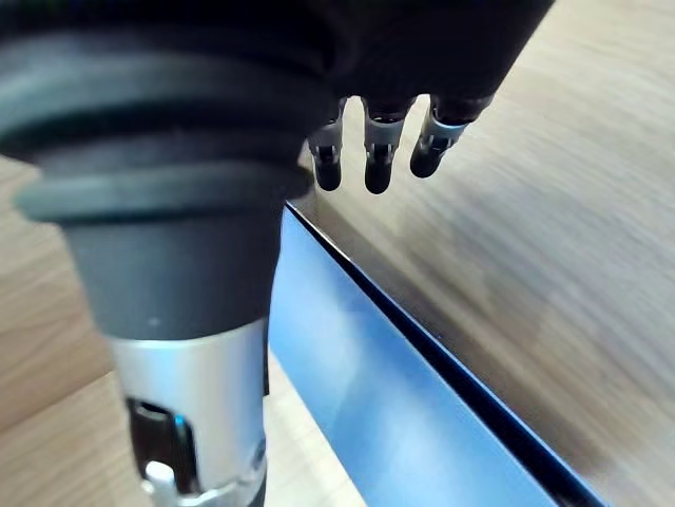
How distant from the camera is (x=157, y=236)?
0.05 meters

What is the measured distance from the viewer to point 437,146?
0.14m

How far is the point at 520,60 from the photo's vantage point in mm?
133

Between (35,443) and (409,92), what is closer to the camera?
(409,92)

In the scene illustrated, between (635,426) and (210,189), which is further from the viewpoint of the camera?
(635,426)

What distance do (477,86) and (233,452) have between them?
0.336 ft

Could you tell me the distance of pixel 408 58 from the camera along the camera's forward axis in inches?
2.30

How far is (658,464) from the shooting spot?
0.572ft

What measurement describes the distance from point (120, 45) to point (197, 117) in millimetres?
12

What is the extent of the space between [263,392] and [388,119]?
3.95 inches

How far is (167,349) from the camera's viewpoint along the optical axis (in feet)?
0.18

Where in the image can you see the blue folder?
(400, 390)

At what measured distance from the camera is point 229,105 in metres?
0.05

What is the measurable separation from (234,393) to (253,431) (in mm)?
14

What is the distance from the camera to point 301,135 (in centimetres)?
6.1

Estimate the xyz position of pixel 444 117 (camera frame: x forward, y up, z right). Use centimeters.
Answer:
(11.9, 5.6, 4.4)

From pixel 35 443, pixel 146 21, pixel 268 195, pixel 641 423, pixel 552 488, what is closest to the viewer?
pixel 146 21

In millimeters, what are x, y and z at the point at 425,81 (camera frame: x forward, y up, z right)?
(65, 38, 20)
